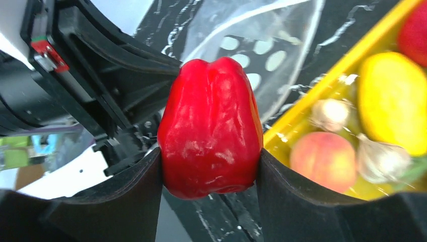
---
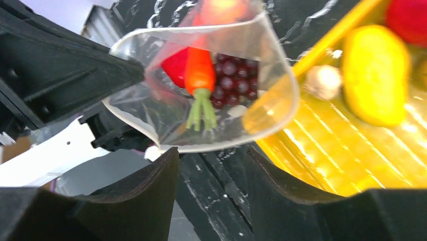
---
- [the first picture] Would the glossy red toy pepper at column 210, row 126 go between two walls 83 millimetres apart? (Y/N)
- Y
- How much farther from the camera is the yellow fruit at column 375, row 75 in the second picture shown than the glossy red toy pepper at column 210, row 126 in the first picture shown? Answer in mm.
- 120 millimetres
